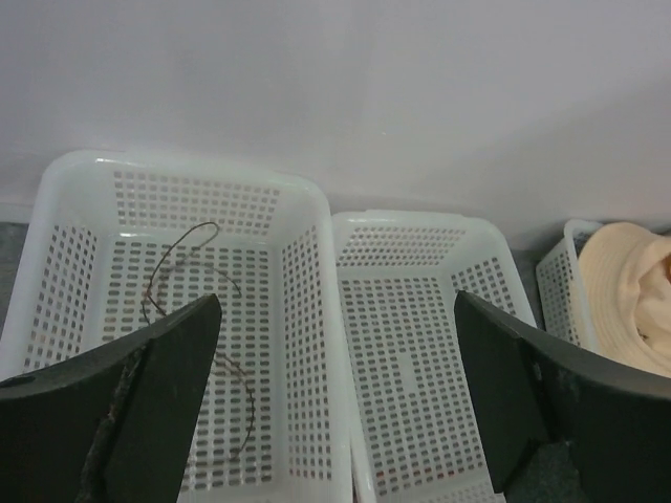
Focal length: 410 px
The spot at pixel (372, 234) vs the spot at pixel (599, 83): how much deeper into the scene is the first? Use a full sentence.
The spot at pixel (372, 234) sits deeper in the scene than the spot at pixel (599, 83), by 13.4 cm.
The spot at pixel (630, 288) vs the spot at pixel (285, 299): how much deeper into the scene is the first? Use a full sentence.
The spot at pixel (630, 288) sits deeper in the scene than the spot at pixel (285, 299), by 8.9 cm.
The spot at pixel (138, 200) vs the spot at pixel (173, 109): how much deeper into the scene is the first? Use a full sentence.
The spot at pixel (138, 200) sits deeper in the scene than the spot at pixel (173, 109), by 8.1 cm.
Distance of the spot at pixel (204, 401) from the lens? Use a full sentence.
The spot at pixel (204, 401) is at a depth of 42.3 cm.
